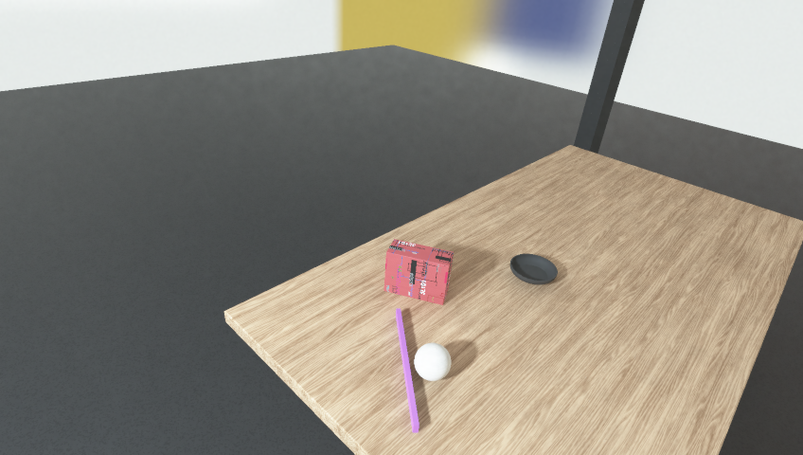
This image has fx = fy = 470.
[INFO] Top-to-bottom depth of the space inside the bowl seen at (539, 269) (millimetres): 19
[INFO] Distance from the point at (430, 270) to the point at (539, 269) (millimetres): 290
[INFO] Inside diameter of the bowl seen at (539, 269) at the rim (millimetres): 95
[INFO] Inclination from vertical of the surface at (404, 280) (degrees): 0
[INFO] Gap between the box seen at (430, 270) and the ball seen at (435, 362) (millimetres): 146
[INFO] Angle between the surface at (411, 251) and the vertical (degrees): 89
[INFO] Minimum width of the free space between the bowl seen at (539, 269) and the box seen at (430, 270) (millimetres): 148
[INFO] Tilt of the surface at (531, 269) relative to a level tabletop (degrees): 1
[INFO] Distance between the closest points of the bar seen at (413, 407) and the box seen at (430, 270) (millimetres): 56
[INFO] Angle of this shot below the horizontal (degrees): 31
